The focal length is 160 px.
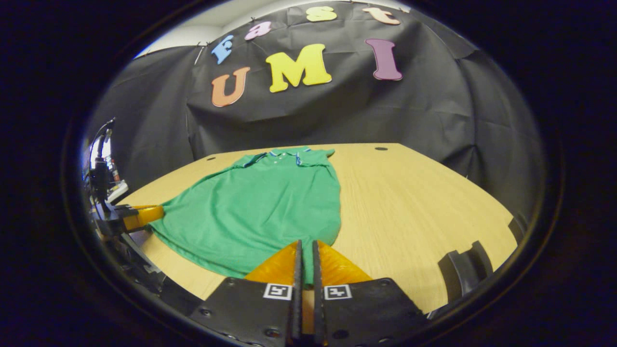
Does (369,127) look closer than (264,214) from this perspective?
No

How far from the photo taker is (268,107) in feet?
2.429

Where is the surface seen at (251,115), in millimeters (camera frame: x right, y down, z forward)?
(-335, -403, 774)

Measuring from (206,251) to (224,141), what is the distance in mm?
943

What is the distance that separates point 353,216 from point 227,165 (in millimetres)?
522

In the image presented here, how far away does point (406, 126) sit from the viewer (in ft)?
1.968

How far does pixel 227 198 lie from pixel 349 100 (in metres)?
0.686

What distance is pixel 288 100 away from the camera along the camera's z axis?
704 mm

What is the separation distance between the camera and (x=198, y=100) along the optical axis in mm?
753

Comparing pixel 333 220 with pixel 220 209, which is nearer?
pixel 333 220

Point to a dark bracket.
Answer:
(462, 270)

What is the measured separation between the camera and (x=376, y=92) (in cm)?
57.2

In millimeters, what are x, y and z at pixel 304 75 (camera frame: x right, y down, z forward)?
(-27, -592, 620)

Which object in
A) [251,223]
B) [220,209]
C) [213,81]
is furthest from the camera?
[213,81]

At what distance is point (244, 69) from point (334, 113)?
686mm

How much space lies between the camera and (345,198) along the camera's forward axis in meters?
0.251

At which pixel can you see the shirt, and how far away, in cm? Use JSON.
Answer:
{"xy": [260, 202], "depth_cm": 25.6}

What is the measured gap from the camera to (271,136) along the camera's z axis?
817 millimetres

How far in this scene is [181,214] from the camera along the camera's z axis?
0.698 ft
